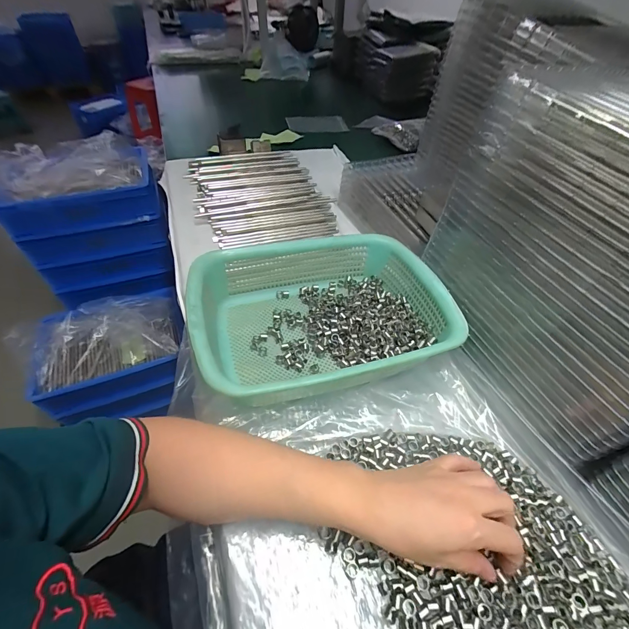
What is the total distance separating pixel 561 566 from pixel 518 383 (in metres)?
0.16

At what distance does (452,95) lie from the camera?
560 millimetres

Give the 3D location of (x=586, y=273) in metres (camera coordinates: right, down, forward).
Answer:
(0.219, -0.033, 0.265)

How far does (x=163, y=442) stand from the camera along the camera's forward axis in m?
0.28

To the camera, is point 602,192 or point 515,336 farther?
point 515,336

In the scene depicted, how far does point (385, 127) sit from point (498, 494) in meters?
0.92

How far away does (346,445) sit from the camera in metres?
0.34

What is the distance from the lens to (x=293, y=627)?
246 millimetres

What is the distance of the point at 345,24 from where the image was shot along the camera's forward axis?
4.070 ft

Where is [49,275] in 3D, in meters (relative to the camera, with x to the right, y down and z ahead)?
(-0.826, -0.120, 1.025)

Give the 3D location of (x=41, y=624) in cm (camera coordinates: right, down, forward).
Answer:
(-14.3, 16.2, 17.2)

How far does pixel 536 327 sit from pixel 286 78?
1341mm

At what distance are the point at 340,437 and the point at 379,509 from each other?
101 mm

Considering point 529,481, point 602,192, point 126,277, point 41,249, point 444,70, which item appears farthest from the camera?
point 126,277

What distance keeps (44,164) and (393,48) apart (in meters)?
1.12

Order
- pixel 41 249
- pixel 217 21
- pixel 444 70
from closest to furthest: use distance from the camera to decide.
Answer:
pixel 444 70
pixel 41 249
pixel 217 21

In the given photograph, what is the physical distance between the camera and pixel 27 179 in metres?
0.91

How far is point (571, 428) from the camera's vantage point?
0.31 m

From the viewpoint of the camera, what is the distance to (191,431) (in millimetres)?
296

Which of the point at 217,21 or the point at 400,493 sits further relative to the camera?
the point at 217,21

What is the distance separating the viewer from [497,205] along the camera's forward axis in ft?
1.06

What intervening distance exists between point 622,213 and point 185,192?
0.66m

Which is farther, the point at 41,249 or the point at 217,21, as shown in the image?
the point at 217,21
